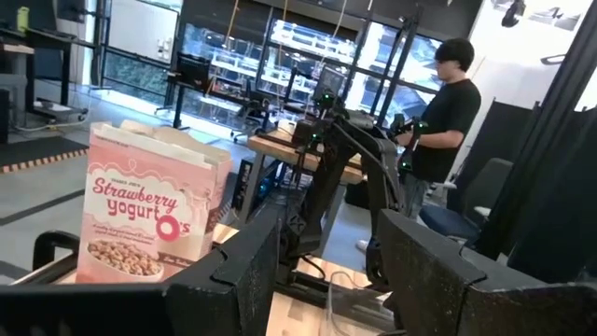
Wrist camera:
pixel 582,119 vs pixel 228,16 farther	pixel 228,16
estimated depth of pixel 421,39 (metres)	4.42
camera depth of pixel 578,241 (metres)	2.54
depth order pixel 208,91 vs pixel 198,152 - farther	pixel 208,91
